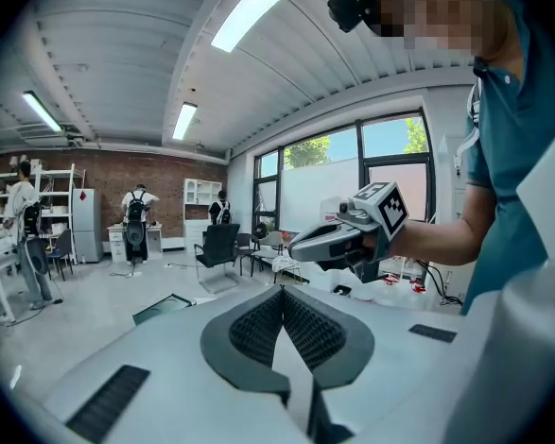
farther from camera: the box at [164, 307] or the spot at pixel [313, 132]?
the spot at pixel [313, 132]

